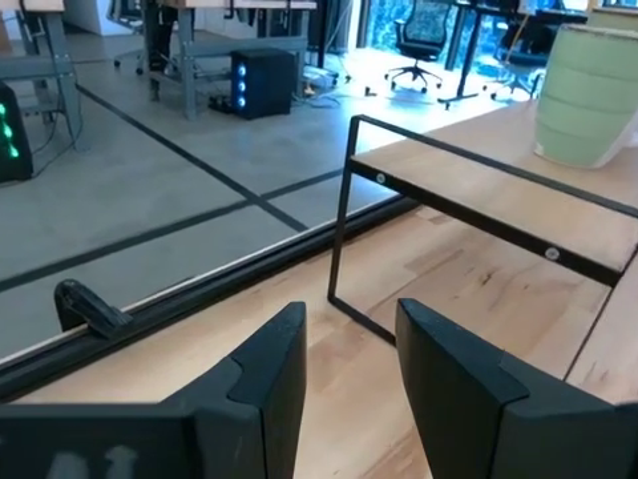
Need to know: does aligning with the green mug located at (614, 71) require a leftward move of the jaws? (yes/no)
no
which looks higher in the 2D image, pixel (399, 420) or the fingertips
the fingertips
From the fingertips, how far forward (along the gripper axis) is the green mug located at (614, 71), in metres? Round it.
0.25 m
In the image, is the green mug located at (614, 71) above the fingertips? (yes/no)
yes
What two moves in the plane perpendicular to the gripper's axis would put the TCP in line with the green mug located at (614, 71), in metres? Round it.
0.22 m to the right and 0.07 m up
